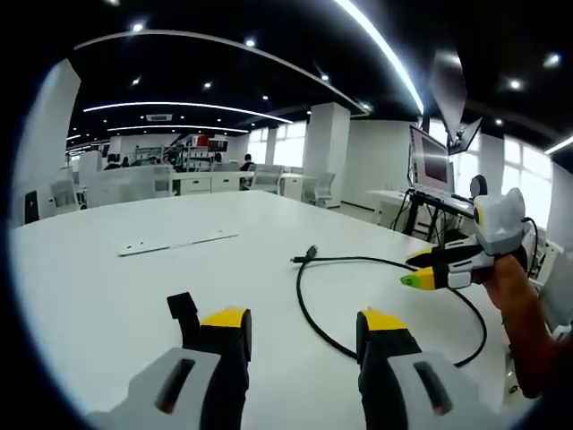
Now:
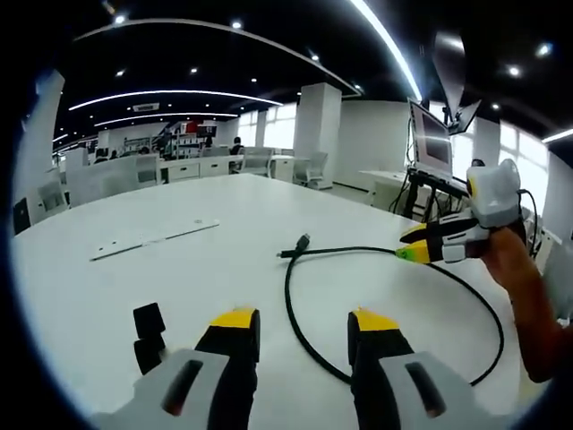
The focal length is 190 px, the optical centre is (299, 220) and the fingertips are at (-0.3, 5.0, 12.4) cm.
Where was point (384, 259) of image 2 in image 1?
[385, 268]
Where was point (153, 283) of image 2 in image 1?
[183, 278]
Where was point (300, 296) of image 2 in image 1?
[311, 294]
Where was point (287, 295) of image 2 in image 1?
[299, 294]
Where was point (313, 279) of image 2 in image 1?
[321, 281]
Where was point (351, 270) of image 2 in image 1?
[353, 274]
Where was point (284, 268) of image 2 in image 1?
[295, 271]
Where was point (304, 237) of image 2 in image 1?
[313, 248]
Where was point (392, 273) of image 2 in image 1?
[390, 279]
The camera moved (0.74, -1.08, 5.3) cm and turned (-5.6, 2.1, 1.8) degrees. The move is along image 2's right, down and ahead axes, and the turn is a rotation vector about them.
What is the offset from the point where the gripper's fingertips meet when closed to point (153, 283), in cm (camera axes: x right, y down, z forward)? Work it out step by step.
In image 1: (183, 278)
Lens distortion: too large to triangulate
Estimated depth ≈ 17.6 cm
Right of the camera ≈ -18.5 cm
Down from the camera ≈ 7.9 cm
Offset = (right, down, depth) - fingertips = (-18.5, 7.9, 17.6) - (-0.3, 5.0, 12.4) = (-18.2, 2.9, 5.2) cm
Between the fingers? no
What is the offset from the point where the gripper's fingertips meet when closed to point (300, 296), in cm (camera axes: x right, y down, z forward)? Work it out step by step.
In image 1: (311, 294)
Lens distortion: small
Corrected for the turn = (311, 294) rotated by (5.6, -2.1, -1.8) degrees = (306, 273)
Disparity in y = 273 - 296 = -23 px
Pixels from centre = 273 - 220 = 53 px
Depth = (focal length * move down - pixels from centre * move ahead) / disparity = (190 * (-1.08) - 53 * 5.3) / (-23) = (-205.2 - 280.9) / (-23) = -486.1 / (-23) = 21.1 cm
Right of the camera ≈ 0.0 cm
Down from the camera ≈ 8.8 cm
Offset = (right, down, depth) - fingertips = (0.0, 8.8, 21.1) - (-0.3, 5.0, 12.4) = (0.3, 3.8, 8.7) cm
Between the fingers? no
